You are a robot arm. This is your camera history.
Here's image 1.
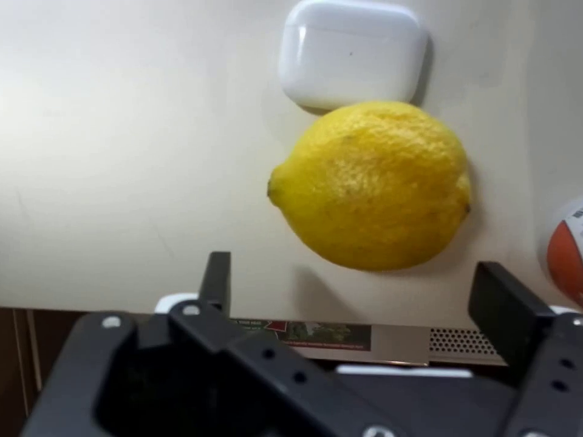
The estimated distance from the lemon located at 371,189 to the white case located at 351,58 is 6.5 centimetres.
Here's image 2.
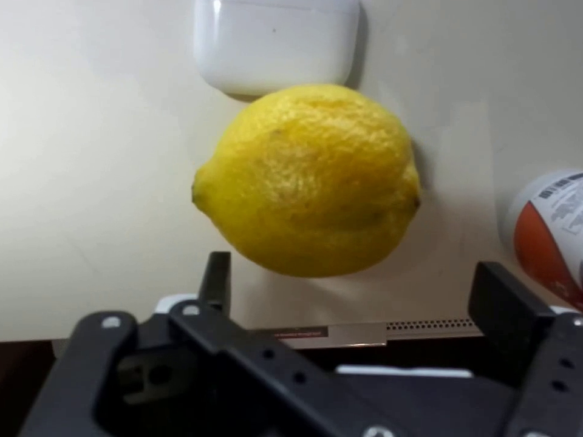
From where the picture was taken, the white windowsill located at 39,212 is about 19.1 centimetres away.
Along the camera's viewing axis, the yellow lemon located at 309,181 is 13.2 centimetres out.
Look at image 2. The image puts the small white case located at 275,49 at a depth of 16.2 centimetres.
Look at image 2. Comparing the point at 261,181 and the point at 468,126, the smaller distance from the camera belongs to the point at 261,181.
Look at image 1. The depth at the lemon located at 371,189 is 15.4 centimetres.
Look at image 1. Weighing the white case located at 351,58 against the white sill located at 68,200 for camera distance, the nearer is the white case.
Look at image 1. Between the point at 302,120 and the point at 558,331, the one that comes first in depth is the point at 558,331.
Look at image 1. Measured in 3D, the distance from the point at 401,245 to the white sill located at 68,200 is 17.0 centimetres.
